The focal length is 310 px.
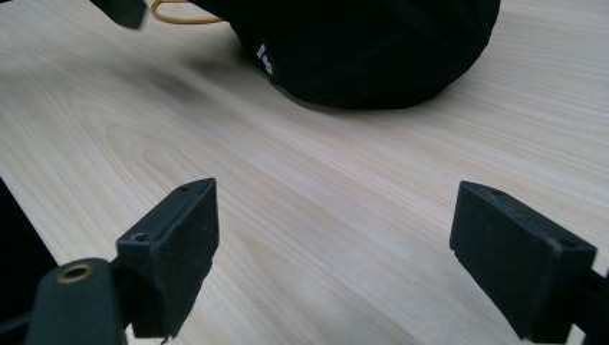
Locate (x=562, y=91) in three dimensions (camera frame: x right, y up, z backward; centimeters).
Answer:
(18.5, 5.8, -22.2)

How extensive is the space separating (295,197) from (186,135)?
0.10 meters

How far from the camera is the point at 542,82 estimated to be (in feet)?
0.76

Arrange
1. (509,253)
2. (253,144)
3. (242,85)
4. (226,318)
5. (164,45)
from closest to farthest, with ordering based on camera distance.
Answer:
(509,253), (226,318), (253,144), (242,85), (164,45)

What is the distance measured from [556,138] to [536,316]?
6.65 inches

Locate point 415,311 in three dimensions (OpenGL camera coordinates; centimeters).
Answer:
(4.5, -5.6, -12.5)

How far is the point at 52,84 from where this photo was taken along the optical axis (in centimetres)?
28.8

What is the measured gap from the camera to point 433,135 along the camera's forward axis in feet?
0.65

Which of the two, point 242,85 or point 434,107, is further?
point 242,85

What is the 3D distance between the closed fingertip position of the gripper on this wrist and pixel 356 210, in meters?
0.06

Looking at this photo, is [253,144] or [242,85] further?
[242,85]

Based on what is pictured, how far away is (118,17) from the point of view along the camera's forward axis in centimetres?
17.6

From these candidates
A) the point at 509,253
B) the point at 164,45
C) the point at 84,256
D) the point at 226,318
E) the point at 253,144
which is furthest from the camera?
the point at 164,45

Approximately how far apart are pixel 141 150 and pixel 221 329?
0.454ft

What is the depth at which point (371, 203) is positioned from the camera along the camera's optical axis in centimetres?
16.5

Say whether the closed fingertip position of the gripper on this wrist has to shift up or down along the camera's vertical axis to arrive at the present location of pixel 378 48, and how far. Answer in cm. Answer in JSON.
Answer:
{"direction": "up", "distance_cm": 8.1}

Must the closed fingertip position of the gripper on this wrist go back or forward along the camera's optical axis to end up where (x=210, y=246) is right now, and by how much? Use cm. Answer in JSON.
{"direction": "back", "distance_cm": 2.4}

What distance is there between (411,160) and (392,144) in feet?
0.06

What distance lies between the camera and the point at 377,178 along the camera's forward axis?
0.18 m

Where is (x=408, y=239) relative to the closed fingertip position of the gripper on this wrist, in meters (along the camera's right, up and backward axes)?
(0.041, -0.025, -0.036)

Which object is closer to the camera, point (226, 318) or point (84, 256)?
point (226, 318)

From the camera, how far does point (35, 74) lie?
0.999 feet

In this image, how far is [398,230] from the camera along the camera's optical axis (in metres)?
0.15

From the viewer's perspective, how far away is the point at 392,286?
0.435 ft

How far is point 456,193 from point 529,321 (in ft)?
0.34

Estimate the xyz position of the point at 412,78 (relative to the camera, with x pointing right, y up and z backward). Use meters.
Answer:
(0.070, 0.060, -0.199)
